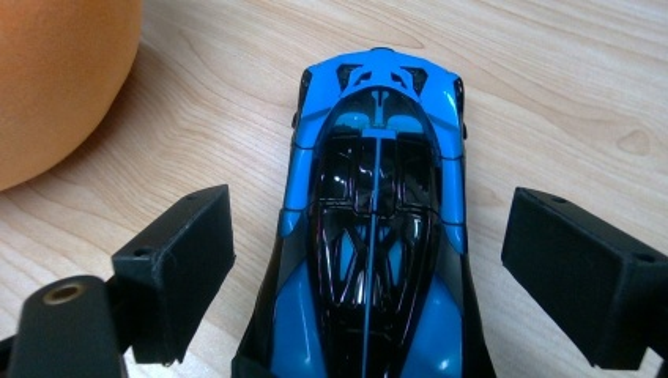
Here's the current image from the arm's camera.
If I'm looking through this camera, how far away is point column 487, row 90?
166 mm
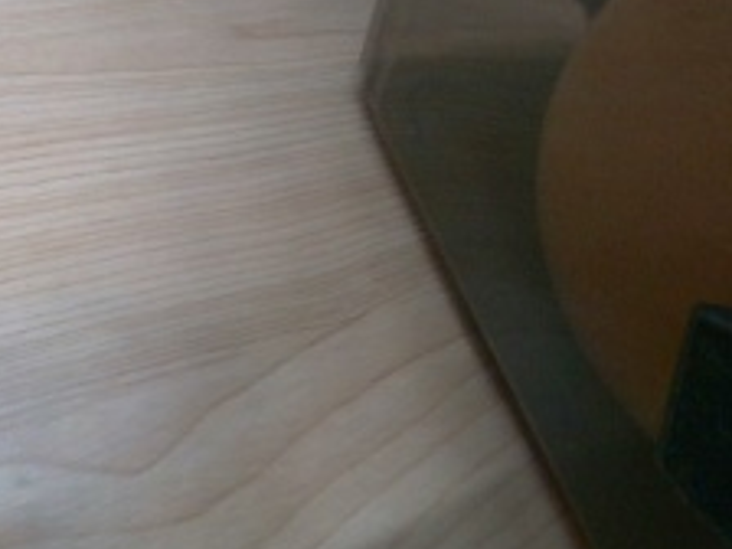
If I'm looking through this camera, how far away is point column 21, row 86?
158 mm
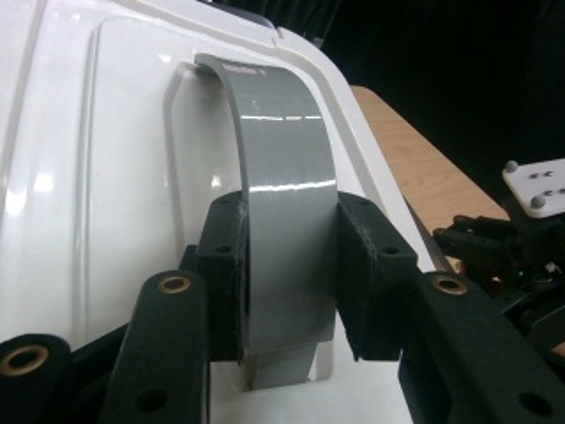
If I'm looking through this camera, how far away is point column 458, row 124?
1383 mm
